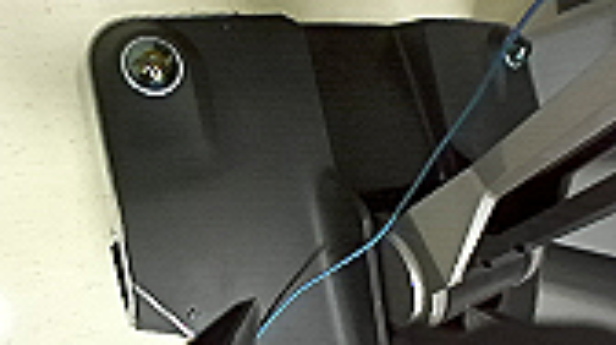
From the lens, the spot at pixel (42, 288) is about 20 inches away.
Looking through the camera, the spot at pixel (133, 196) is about 12 inches away.
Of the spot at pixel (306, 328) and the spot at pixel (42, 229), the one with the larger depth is the spot at pixel (42, 229).
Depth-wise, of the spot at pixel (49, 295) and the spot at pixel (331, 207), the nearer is the spot at pixel (331, 207).
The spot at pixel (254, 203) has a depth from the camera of 13 inches.
